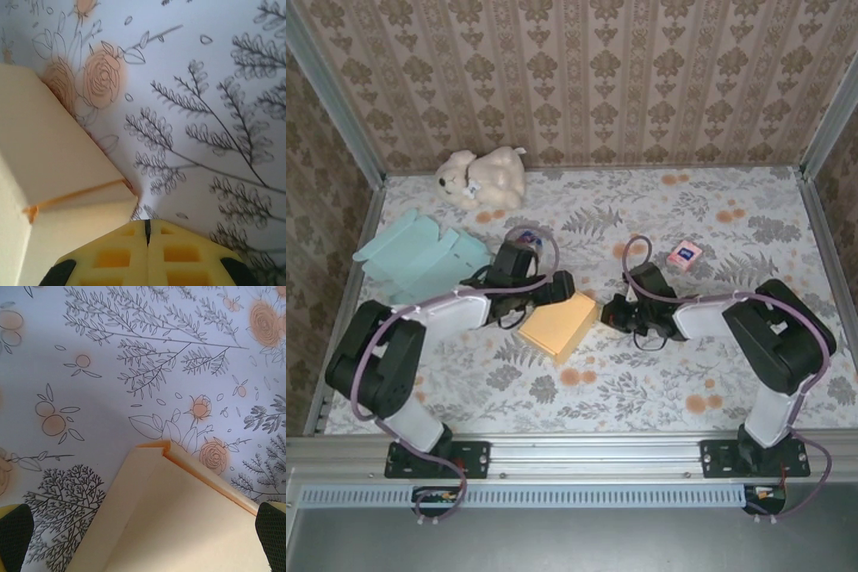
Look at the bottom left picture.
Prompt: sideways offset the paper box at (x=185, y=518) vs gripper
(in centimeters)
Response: 1.9 right

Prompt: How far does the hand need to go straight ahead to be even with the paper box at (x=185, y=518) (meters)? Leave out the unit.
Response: 0.007

